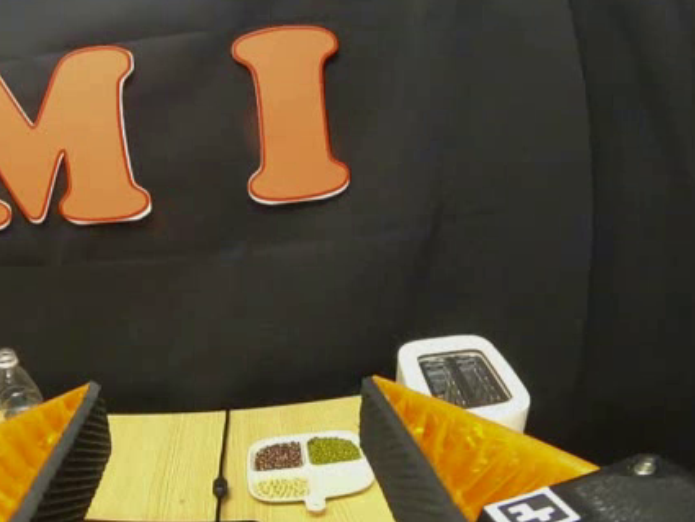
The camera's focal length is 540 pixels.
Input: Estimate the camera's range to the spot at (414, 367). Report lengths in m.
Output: Maybe 0.561 m.
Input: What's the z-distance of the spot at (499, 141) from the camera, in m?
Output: About 0.804 m.
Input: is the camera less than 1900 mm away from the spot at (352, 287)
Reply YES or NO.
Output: YES.
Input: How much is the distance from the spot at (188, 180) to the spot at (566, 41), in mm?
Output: I get 694 mm.
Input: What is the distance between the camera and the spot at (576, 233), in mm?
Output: I'd estimate 878 mm.
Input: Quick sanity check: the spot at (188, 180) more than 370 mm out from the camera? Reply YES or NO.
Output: YES.
